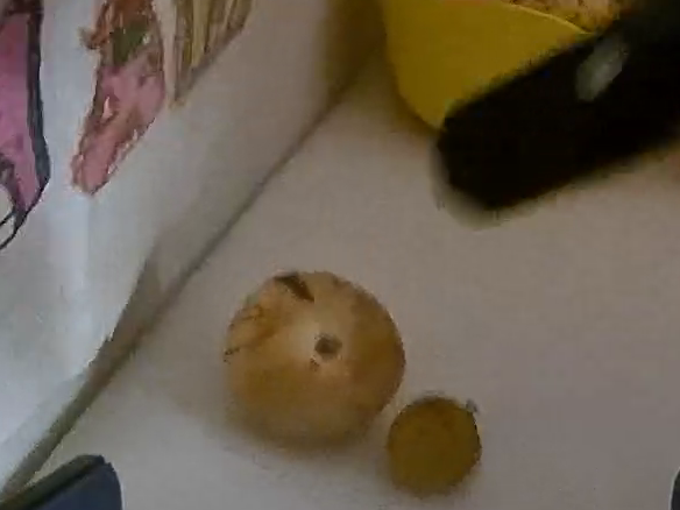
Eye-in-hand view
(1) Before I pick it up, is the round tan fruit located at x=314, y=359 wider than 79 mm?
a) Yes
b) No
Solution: b
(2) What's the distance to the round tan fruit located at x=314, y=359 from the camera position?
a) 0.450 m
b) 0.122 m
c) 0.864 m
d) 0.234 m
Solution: d
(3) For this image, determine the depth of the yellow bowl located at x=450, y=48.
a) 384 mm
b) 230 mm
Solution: a
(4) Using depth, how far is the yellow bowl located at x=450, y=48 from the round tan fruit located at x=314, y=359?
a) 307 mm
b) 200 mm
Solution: b
